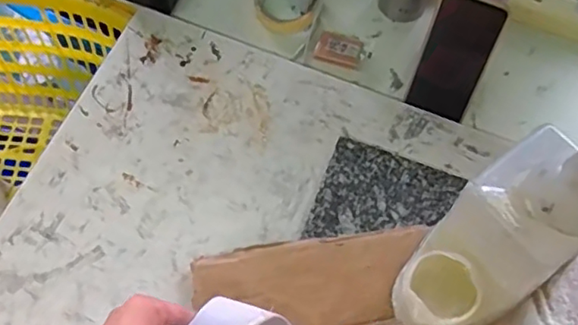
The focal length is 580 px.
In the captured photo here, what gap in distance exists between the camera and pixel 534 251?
495 mm

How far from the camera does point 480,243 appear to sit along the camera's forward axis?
0.519 meters

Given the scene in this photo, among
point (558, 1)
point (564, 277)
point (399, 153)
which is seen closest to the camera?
point (564, 277)

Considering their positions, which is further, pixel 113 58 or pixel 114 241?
pixel 113 58

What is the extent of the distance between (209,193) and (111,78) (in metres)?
0.196

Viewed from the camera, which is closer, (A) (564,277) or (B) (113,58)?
(A) (564,277)

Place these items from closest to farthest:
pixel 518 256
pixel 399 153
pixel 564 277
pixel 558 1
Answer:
1. pixel 518 256
2. pixel 564 277
3. pixel 399 153
4. pixel 558 1

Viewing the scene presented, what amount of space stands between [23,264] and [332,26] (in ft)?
1.542

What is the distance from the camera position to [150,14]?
754 mm

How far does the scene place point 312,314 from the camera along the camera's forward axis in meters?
0.585

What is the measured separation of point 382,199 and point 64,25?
55.0 centimetres

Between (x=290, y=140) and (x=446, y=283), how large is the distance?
0.244 m

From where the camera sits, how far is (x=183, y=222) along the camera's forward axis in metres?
0.651

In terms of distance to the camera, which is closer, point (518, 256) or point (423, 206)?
point (518, 256)

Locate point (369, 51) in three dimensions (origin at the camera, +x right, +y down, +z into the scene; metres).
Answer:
(0.104, -0.144, 0.759)

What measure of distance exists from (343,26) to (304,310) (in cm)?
38.1

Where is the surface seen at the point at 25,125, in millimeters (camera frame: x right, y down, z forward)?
(-468, -65, 1038)

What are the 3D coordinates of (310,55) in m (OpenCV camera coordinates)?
(0.028, -0.137, 0.753)

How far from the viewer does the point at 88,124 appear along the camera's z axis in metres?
0.696

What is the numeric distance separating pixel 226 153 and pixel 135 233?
0.448ft

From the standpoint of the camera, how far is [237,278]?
0.604 m

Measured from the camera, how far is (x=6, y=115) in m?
1.046

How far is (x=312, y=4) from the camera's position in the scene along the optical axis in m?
0.762
